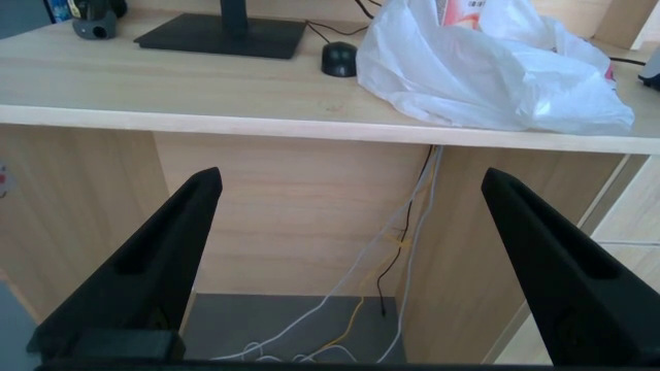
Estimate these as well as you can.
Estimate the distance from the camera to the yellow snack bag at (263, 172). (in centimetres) This image doesn't seem to have a yellow snack bag in it.
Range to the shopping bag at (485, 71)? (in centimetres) roughly 27 cm
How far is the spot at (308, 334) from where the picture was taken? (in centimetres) roughly 111 cm
